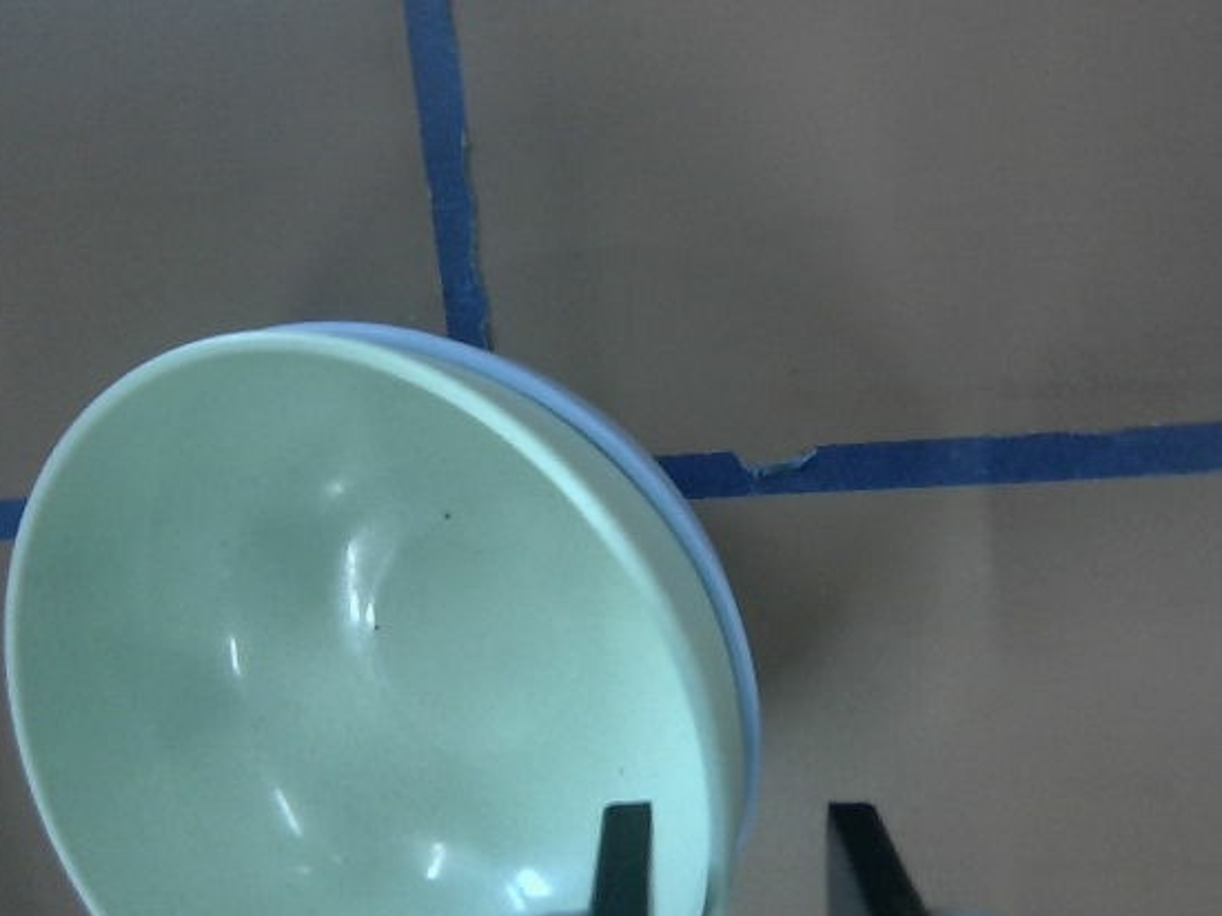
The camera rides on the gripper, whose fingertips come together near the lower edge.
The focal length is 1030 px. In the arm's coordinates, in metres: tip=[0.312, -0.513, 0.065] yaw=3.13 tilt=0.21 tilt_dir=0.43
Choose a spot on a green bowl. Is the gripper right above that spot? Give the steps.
Green bowl: pixel (360, 617)
Spot straight below the gripper: (741, 875)
Offset right in the image ≈ -0.089 m
Offset up in the image ≈ 0.021 m
Image right, in the arm's axes = (cos(yaw), sin(yaw)) = (cos(3.13), sin(3.13)) = (-1.000, 0.012)
Image up, in the arm's axes = (-sin(yaw), cos(yaw)) = (-0.012, -1.000)
Move = offset right × image right + offset up × image up = -0.089 × (-1.000, 0.012) + 0.021 × (-0.012, -1.000) = (0.089, -0.022) m
Goal = tip + move = (0.312, -0.513) + (0.089, -0.022) = (0.401, -0.535) m
Distance to move = √(0.089² + (-0.022)²) = 0.092 m
Lined up (within 0.02 m)? 0.092 ≥ 0.02, so no
